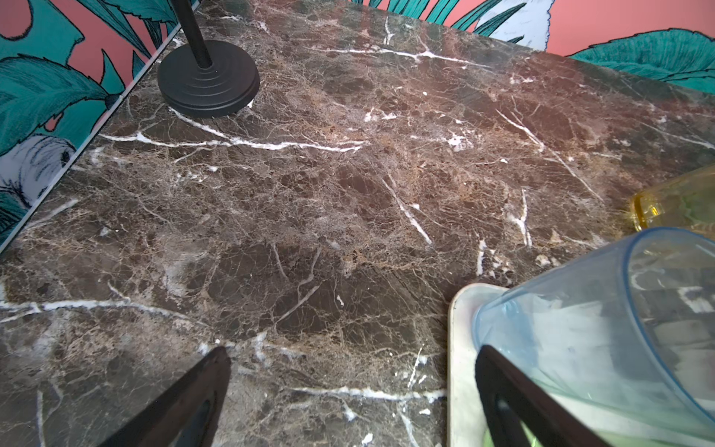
<question>In the gripper frame, what is the left/right and up/down move toward the black stand at pixel (x=209, y=82)?
1) 15.9 cm to the left, 8.5 cm up 2) 15.9 cm to the left, 8.5 cm down 3) 15.9 cm to the right, 8.5 cm down 4) 15.9 cm to the right, 8.5 cm up</question>
<answer>1</answer>
<question>how far is the black stand at pixel (x=209, y=82) in front of gripper along the direction its pointing
1) 26.7 cm 2) 106.3 cm 3) 53.2 cm 4) 13.4 cm</question>
<answer>1</answer>
